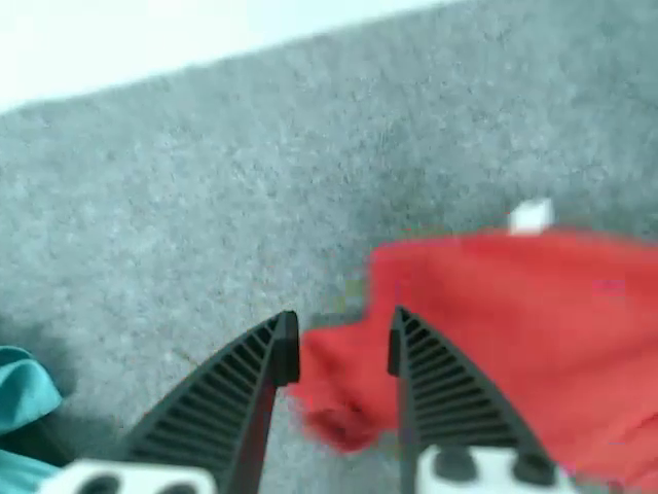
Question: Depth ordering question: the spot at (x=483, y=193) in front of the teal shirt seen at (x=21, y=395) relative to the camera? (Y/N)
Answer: N

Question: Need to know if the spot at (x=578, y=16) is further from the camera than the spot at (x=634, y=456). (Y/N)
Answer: Y

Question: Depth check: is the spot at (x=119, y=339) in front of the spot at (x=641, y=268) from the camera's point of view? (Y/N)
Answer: N

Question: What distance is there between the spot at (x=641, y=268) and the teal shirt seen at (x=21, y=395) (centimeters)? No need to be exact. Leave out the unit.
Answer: 29

